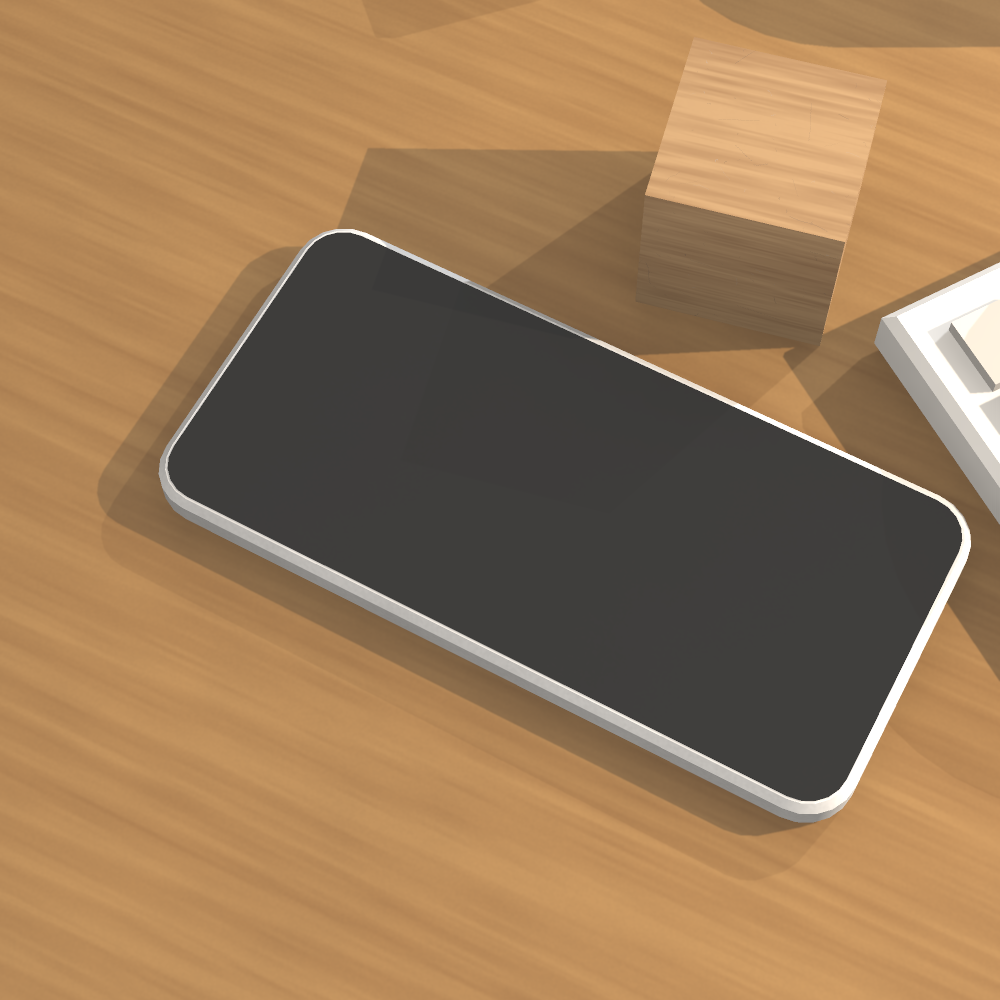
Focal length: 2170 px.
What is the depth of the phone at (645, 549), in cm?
43.1
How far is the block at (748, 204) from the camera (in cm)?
43.9
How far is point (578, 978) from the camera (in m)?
0.392
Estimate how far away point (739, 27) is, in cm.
48.6
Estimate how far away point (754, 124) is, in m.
0.426
